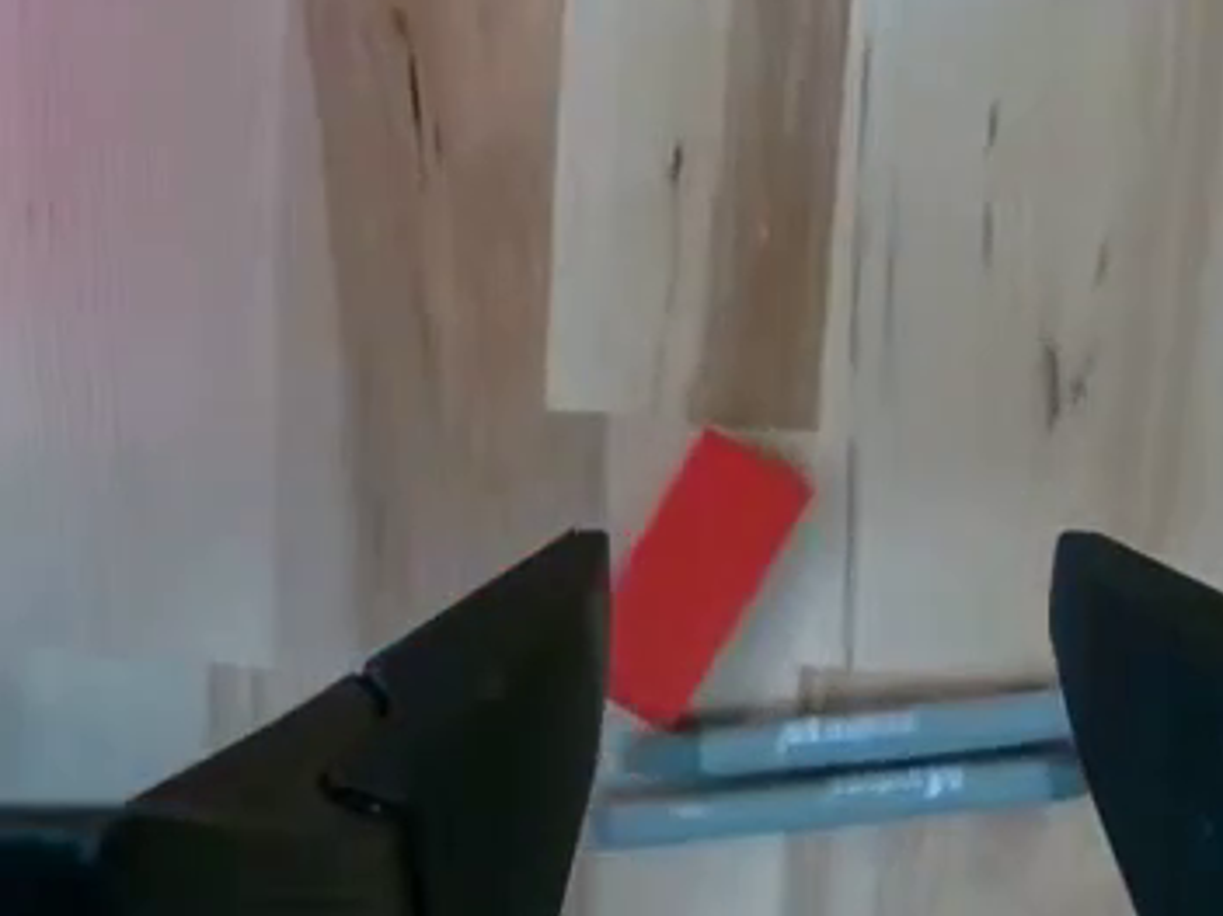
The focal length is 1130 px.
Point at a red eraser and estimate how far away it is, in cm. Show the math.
Pixel: (736, 492)
Edges: (618, 700), (762, 454)
Apparent size = √((762 - 618)² + (700 - 454)²) = 285 px
Physical size ≈ 4.7 cm
Depth = focal length · physical size / apparent size = 1130 · 4.7 / 285 = 18.6 cm
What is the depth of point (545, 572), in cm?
9.3
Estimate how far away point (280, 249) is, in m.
0.181
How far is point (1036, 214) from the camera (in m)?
0.176
